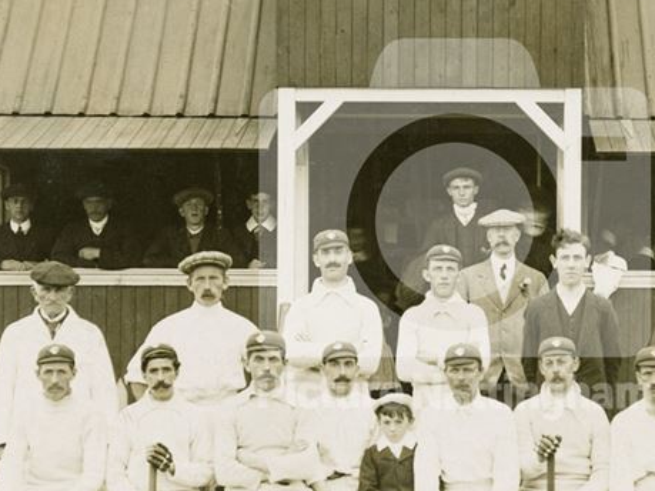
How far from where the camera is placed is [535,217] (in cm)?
1164

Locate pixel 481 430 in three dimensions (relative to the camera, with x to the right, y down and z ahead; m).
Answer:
(0.89, 1.07, 7.85)

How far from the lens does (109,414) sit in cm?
845

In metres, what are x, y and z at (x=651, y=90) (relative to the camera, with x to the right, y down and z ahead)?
(3.23, -1.55, 13.37)

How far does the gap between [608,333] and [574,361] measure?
0.91 meters

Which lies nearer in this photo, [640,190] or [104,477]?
[104,477]

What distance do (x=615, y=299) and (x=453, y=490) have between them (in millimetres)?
4905

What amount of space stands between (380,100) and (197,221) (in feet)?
6.94

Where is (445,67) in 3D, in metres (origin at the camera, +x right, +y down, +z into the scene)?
(1.03, -1.55, 11.83)

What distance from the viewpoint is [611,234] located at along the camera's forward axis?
42.3 feet

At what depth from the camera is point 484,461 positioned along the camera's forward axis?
783 centimetres

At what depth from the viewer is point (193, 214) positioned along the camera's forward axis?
12636 millimetres

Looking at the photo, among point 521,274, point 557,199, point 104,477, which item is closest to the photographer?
point 104,477

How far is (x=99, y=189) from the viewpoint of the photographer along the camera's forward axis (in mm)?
14092

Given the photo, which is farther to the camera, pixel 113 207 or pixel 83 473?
pixel 113 207

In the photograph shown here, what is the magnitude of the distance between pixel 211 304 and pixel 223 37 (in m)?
6.01

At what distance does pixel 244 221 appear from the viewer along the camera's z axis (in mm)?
14620

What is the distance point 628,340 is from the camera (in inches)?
481

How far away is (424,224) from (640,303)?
9.26 ft

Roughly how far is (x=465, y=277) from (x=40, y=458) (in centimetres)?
312

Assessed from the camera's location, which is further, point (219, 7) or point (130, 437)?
point (219, 7)

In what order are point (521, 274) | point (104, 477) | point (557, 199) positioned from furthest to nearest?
point (557, 199) → point (521, 274) → point (104, 477)

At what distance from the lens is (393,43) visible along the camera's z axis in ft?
39.1
